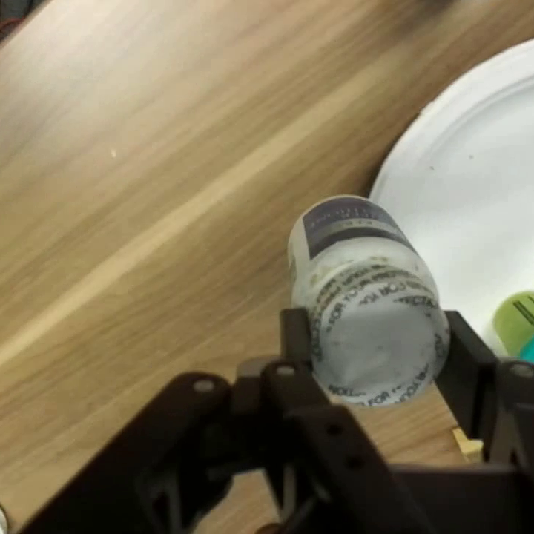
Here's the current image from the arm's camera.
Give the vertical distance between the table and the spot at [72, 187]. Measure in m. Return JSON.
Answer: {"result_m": 0.000}
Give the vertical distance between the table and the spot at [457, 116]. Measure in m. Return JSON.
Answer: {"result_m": 0.019}
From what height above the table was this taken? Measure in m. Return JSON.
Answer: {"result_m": 0.295}
